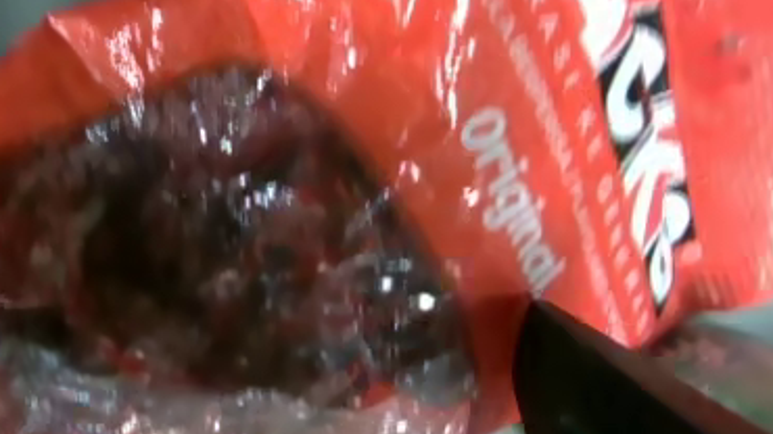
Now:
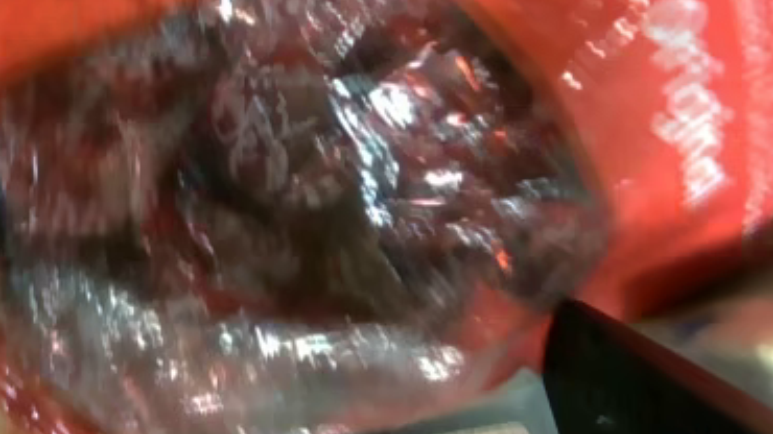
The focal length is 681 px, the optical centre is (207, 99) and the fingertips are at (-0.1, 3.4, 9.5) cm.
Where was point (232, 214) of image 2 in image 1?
[144, 295]
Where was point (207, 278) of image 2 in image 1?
[124, 352]
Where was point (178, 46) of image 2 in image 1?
[99, 147]
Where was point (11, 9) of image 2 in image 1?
out of view
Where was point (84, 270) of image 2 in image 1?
[20, 339]
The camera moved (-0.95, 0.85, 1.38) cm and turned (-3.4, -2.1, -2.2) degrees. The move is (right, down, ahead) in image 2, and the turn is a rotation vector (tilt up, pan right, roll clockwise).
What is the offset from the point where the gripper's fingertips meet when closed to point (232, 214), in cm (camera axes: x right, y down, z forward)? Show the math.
In image 1: (144, 295)
Lens distortion: small
Corrected for the turn = (144, 295) rotated by (3.4, 2.1, 2.2) degrees = (163, 249)
Parallax in x = 163 - 232 = -69 px
Pixels from centre = 163 - 207 = -44 px
Depth = (focal length * move right - pixels from centre * move ahead) / parallax = (681 * (-0.95) - (-44) * 1.38) / (-69) = (-646.95 - (-60.72)) / (-69) = -586.23 / (-69) = 8.5 cm
Right of the camera = (x - centre x) * depth / focal length = (232 - 207) * 8.5 / 681 = 0.3 cm
Down from the camera = (y - centre y) * depth / focal length = (214 - 99) * 8.5 / 681 = 1.4 cm
Offset = (right, down, depth) - fingertips = (0.3, 1.4, 8.5) - (-0.1, 3.4, 9.5) = (0.4, -2.0, -1.0) cm
If I closed now, would that point be between the fingertips? no
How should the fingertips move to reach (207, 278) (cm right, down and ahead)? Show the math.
In image 1: (124, 352)
Lens distortion: small
Corrected for the turn = (124, 352) rotated by (3.4, 2.1, 2.2) degrees = (142, 303)
Parallax in x = 142 - 207 = -65 px
Pixels from centre = 142 - 207 = -65 px
Depth = (focal length * move right - pixels from centre * move ahead) / parallax = (681 * (-0.95) - (-65) * 1.38) / (-65) = (-646.95 - (-89.7)) / (-65) = -557.25 / (-65) = 8.6 cm
Right of the camera = (x - centre x) * depth / focal length = (207 - 207) * 8.6 / 681 = 0.0 cm
Down from the camera = (y - centre y) * depth / focal length = (278 - 99) * 8.6 / 681 = 2.3 cm
Offset = (right, down, depth) - fingertips = (0.0, 2.3, 8.6) - (-0.1, 3.4, 9.5) = (0.1, -1.1, -0.9) cm
If I closed now, would that point be between the fingertips? maybe
